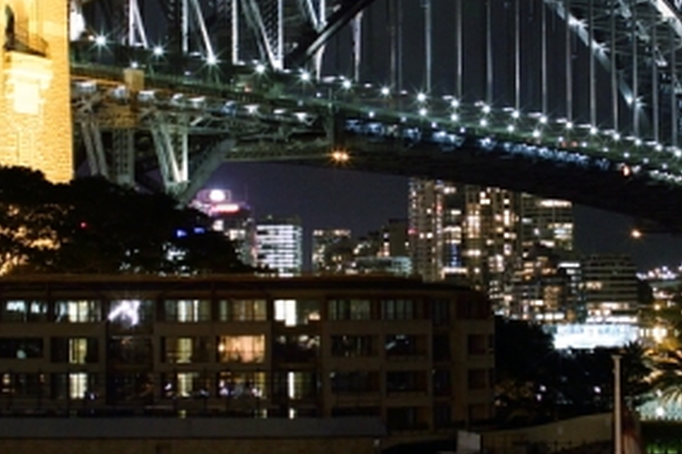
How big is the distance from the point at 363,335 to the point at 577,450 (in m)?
8.32

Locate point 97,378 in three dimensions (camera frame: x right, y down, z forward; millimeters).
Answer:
(-8176, 5073, 73265)

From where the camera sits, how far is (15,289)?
241 feet

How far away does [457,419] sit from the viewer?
76034 mm

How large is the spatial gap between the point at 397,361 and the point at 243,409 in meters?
5.53

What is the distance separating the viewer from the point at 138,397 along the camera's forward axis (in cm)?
7307

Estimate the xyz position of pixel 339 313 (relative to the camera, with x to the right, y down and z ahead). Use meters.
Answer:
(-0.04, 2.93, 73.94)

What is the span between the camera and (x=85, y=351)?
241 ft

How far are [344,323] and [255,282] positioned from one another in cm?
332

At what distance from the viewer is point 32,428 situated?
234ft

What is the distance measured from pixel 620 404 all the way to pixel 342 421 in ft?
151

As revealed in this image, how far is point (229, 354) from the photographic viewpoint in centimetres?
7342

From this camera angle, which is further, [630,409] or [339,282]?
[339,282]

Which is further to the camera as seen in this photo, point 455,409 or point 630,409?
point 455,409

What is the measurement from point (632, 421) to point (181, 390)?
47.7 metres

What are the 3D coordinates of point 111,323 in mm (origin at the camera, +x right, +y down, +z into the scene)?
(-7739, 3239, 73644)

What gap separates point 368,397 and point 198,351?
5942 mm

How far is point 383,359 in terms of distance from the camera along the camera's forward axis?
73.6 m

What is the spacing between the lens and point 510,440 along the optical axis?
245 feet

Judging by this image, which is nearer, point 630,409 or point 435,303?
point 630,409

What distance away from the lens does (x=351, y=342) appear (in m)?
73.6
